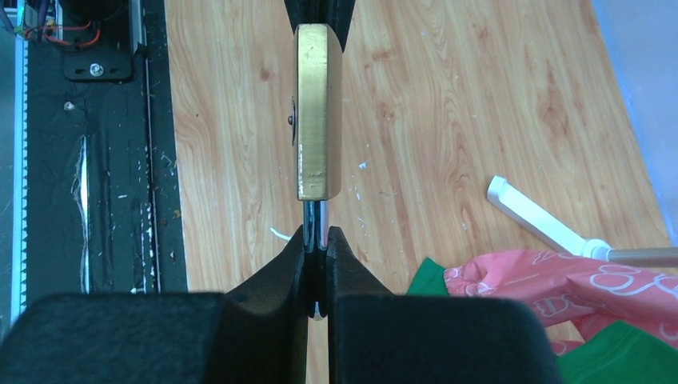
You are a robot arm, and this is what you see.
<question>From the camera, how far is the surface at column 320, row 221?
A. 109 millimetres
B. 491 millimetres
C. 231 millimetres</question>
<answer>A</answer>
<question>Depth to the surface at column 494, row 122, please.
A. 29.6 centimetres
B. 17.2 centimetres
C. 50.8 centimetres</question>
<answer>C</answer>
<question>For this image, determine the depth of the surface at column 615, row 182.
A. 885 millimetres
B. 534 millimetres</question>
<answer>B</answer>
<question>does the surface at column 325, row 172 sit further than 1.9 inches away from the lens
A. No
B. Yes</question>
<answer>B</answer>
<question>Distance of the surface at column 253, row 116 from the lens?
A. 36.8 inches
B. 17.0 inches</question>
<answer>B</answer>
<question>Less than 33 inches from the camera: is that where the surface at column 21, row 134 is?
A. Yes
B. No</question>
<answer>A</answer>
